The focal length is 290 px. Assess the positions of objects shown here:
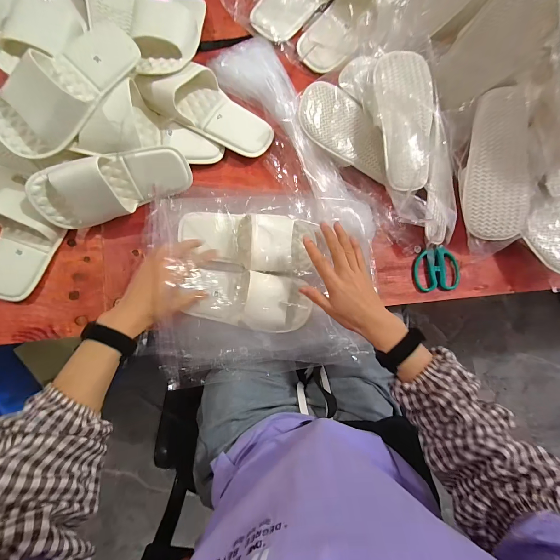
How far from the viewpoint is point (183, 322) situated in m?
0.48

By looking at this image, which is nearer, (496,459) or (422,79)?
(496,459)

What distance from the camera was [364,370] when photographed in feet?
1.71

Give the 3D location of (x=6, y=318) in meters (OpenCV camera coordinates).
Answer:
(-0.447, 0.063, 0.468)

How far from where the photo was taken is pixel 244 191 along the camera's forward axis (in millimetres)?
519

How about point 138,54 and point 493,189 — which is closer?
point 138,54

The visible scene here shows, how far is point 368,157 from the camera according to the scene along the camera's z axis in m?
0.51

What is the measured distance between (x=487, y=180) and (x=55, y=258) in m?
0.75

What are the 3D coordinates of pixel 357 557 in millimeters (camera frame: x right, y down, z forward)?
(52, 188, 194)

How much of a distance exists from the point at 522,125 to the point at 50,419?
2.428 ft

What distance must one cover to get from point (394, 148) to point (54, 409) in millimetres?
563

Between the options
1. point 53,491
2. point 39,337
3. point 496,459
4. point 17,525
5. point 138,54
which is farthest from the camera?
point 39,337

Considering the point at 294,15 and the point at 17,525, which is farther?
the point at 294,15

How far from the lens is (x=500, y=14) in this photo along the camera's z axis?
16.70 inches

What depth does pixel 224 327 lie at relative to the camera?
487 mm

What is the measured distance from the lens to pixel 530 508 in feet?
0.85

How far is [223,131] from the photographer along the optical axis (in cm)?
51.1

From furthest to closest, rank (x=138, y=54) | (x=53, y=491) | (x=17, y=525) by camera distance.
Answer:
1. (x=138, y=54)
2. (x=53, y=491)
3. (x=17, y=525)

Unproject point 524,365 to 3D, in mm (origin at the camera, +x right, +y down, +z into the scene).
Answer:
(915, 319, 1073)

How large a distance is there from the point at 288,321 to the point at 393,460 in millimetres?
242

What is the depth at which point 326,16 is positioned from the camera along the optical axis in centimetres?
54.3

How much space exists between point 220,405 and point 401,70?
24.82 inches

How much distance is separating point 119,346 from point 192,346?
0.13 m
